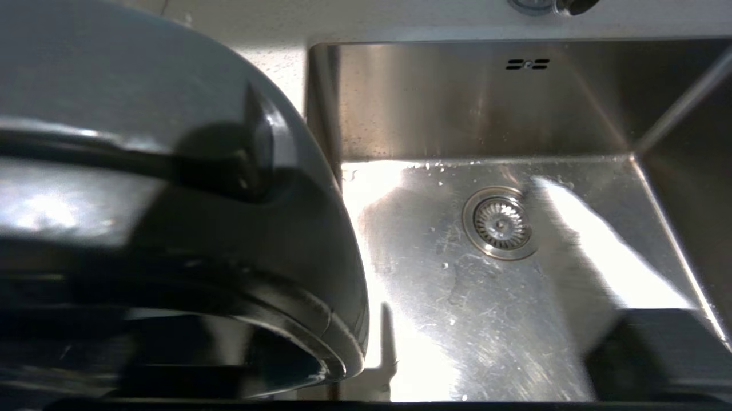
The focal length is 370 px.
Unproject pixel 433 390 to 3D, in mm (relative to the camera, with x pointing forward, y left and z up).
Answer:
(439, -79, -214)

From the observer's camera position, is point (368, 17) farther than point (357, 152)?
No

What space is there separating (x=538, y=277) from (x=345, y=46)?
1.249 ft

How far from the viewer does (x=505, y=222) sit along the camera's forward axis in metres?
0.534

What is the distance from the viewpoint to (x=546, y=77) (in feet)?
1.436

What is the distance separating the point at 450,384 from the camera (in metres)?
0.442

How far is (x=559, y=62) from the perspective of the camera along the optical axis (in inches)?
16.38

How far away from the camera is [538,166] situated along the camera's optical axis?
57.3 centimetres

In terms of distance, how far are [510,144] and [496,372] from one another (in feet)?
1.047

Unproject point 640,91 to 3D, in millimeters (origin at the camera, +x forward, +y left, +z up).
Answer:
(456, -338, 148)

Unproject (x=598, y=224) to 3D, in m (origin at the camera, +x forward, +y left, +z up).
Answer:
(0.525, -0.329, -0.019)

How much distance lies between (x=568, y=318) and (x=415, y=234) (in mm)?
223

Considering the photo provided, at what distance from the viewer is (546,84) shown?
44.7 cm

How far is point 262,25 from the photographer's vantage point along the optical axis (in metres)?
0.381

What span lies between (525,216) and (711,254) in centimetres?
22.7

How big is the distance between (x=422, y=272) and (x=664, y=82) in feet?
1.230

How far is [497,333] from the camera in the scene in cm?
46.6

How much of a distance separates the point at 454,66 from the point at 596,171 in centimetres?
30.9

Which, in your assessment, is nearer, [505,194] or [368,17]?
[368,17]

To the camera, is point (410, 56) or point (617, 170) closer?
point (410, 56)

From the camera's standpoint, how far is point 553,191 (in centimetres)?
55.1
